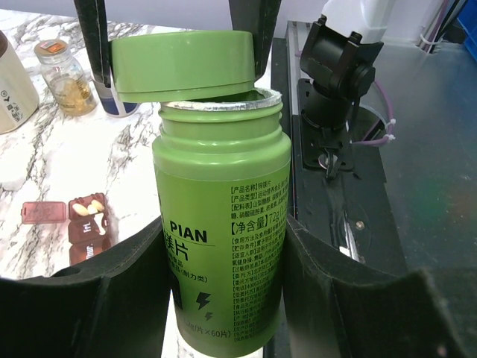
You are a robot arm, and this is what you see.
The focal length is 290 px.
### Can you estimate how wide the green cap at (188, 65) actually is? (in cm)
about 1.8 centimeters

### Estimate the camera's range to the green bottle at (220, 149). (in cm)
about 8.5 centimeters

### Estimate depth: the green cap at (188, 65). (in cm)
about 8.0 centimeters

